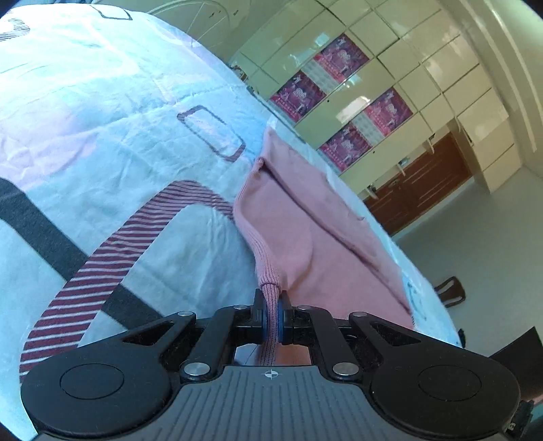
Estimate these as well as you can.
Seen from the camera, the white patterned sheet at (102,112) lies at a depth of 184 mm.
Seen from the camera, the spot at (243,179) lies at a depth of 315 mm.
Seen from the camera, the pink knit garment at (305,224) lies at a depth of 365 mm.
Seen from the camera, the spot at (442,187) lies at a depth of 3149 mm.
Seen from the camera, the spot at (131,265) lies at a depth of 150 mm.
